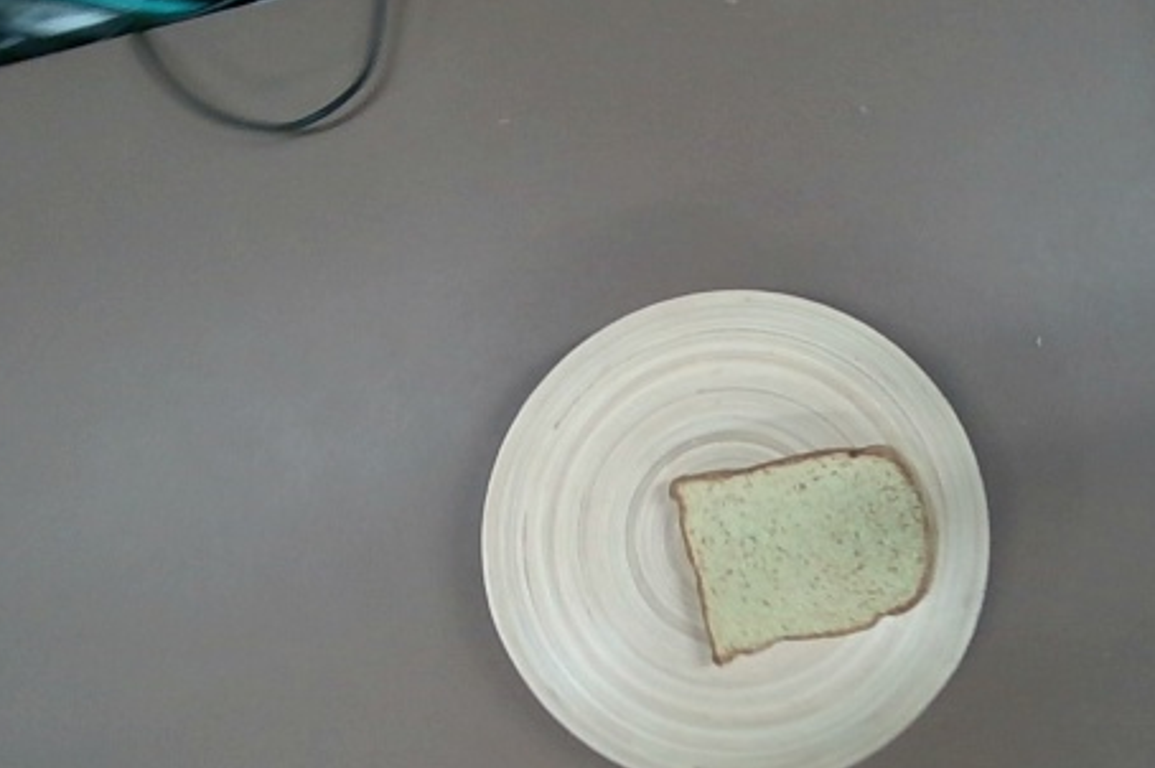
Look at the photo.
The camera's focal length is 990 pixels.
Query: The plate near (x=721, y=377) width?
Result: 30.7 centimeters.
